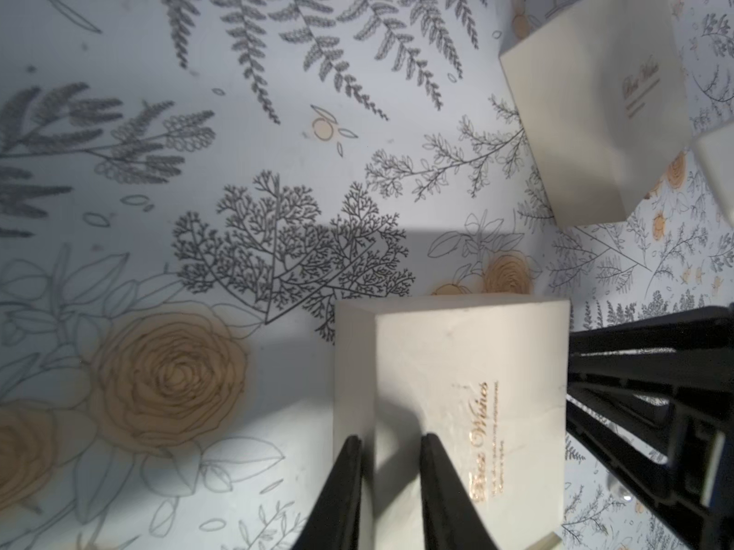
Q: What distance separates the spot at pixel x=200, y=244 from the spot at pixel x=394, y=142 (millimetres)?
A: 80 mm
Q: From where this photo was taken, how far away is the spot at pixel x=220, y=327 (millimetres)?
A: 102 mm
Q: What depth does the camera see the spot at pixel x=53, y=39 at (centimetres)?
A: 8 cm
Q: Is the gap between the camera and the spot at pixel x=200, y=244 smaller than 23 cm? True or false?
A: true
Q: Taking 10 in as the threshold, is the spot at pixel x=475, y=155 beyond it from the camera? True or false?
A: false
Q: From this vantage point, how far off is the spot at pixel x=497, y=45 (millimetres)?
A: 148 mm
